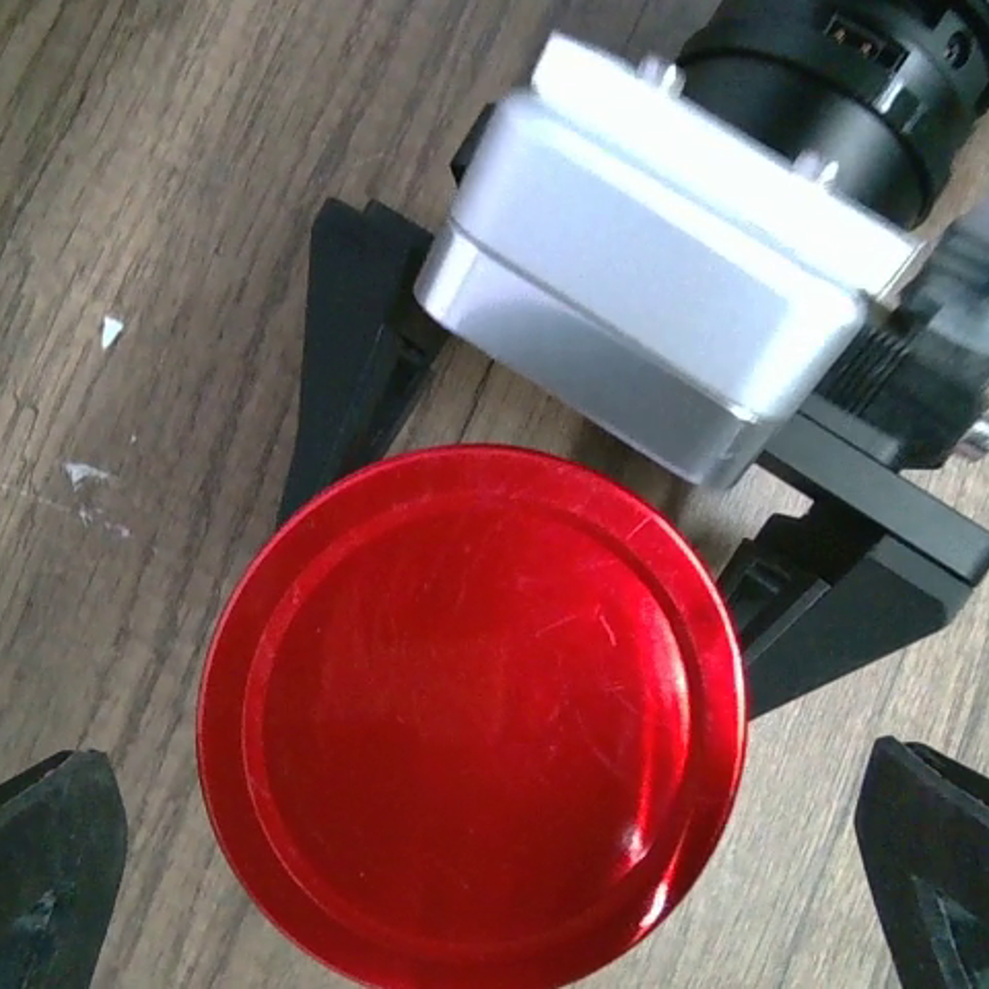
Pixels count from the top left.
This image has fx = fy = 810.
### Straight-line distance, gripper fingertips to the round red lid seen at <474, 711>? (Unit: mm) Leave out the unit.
10

